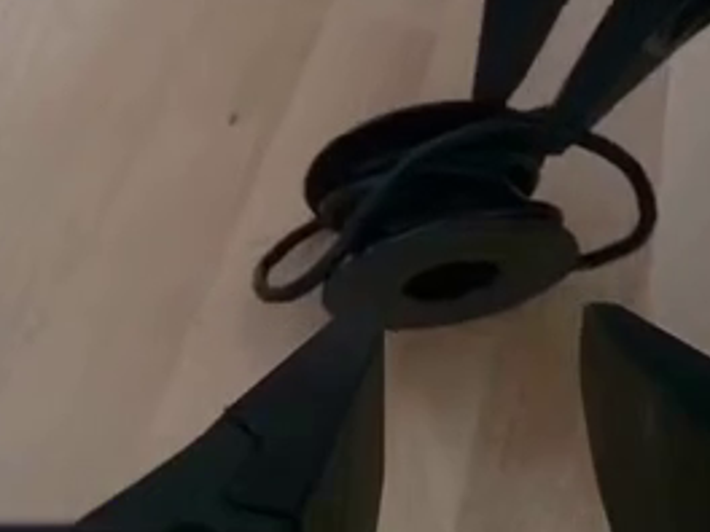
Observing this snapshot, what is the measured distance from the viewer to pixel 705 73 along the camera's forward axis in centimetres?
31.1

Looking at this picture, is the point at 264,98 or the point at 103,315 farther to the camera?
the point at 264,98

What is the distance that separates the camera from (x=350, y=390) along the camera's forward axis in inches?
3.21

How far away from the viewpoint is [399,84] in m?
0.310

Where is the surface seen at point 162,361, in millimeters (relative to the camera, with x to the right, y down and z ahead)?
(-55, 27, 257)

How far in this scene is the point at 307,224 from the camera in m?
0.273

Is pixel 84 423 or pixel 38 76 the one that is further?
pixel 38 76

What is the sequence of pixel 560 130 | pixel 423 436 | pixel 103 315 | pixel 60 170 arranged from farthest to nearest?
1. pixel 60 170
2. pixel 103 315
3. pixel 423 436
4. pixel 560 130

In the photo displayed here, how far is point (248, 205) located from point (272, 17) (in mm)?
87

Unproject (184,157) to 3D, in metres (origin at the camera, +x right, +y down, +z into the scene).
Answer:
(-0.057, -0.037, 0.295)

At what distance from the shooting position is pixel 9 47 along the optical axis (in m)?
0.322

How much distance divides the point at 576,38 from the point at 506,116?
0.402 ft

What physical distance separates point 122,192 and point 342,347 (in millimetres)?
211

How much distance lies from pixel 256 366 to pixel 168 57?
0.129 m

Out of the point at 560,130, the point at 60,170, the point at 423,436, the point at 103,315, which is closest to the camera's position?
the point at 560,130

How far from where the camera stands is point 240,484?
0.213 ft

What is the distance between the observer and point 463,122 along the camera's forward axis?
0.220 meters

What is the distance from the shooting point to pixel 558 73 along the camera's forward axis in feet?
1.021

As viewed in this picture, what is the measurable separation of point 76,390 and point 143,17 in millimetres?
150

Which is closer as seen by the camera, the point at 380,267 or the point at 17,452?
the point at 380,267

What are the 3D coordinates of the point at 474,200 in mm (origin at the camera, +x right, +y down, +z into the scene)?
(30, -17, 215)

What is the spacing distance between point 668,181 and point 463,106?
0.331 ft

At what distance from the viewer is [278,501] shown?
6.3 cm
